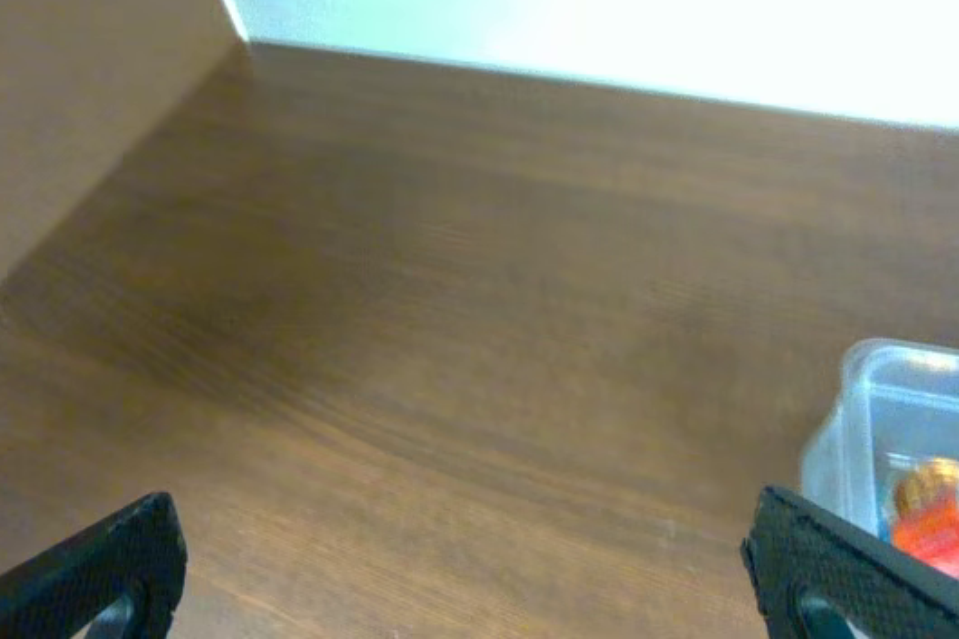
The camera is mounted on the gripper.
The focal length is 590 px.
[INFO] distance, fingertips to the container at column 934, row 402: 29 centimeters.
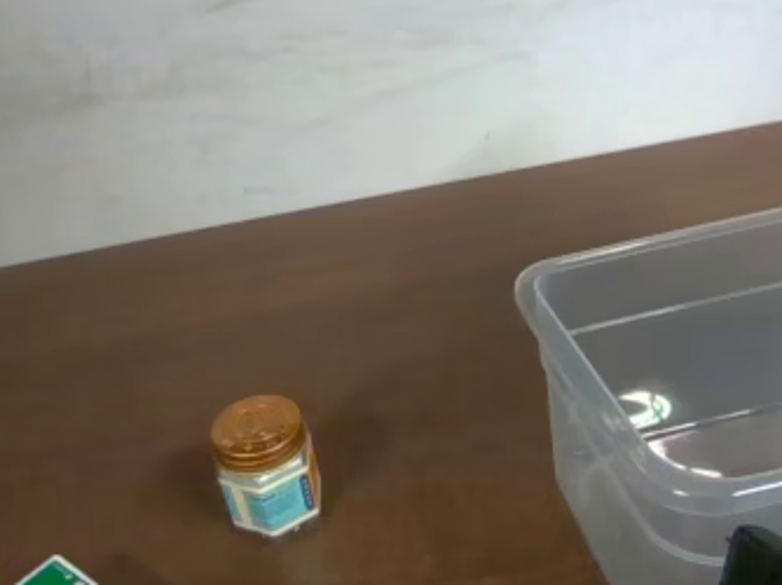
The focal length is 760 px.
[INFO] distance, fingertips to the container at column 258, row 431: 22 centimeters.
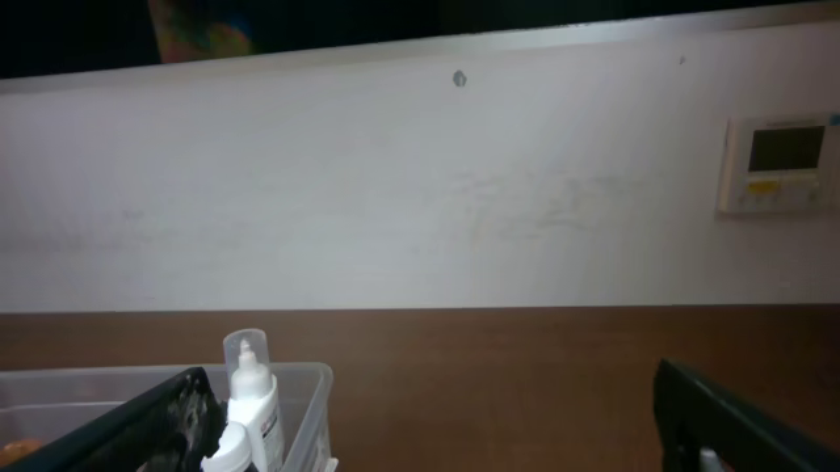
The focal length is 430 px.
[INFO] distance, fingertips to the container at column 54, row 400: 43 centimeters.
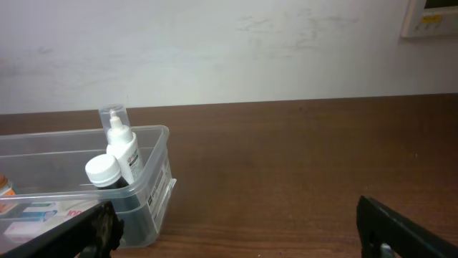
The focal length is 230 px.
[INFO] distance, fingertips to the container at column 45, row 158: 38 centimeters.
